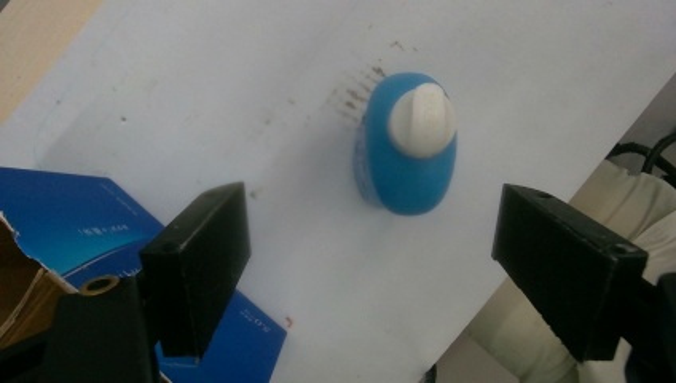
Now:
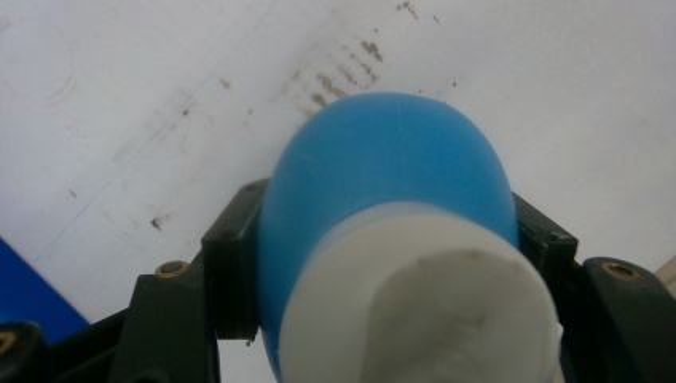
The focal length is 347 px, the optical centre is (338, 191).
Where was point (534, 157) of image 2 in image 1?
[489, 124]
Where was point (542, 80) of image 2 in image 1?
[485, 77]
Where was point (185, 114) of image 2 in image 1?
[267, 123]
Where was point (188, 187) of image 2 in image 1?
[273, 169]
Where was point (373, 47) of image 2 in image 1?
[379, 69]
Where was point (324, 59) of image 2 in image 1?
[350, 80]
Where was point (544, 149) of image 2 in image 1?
[494, 119]
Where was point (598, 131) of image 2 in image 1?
[525, 104]
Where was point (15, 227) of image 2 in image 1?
[162, 208]
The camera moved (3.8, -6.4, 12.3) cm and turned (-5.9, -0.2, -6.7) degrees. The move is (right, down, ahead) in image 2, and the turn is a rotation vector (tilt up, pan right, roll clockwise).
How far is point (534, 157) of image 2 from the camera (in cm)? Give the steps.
In image 1: (489, 124)
Lens distortion: small
With the camera's turn undone = (489, 124) rotated by (5.9, 0.2, 6.7) degrees = (503, 105)
Parallax in y = 105 - 157 = -52 px
Pixels from centre = 105 - 191 = -86 px
Depth = (focal length · move down - pixels from centre · move ahead) / parallax = (347 · (-6.4) - (-86) · 12.3) / (-52) = (-2220.8 - (-1057.8)) / (-52) = -1163 / (-52) = 22.4 cm
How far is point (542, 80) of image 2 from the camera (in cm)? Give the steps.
In image 1: (485, 77)
Lens distortion: small
With the camera's turn undone = (485, 77) rotated by (5.9, 0.2, 6.7) degrees = (507, 55)
Parallax in x = 507 - 542 = -35 px
Pixels from centre = 507 - 338 = 169 px
Depth = (focal length · move right - pixels from centre · move ahead) / parallax = (347 · 3.8 - 169 · 12.3) / (-35) = (1318.6 - 2078.7) / (-35) = -760.1 / (-35) = 21.7 cm
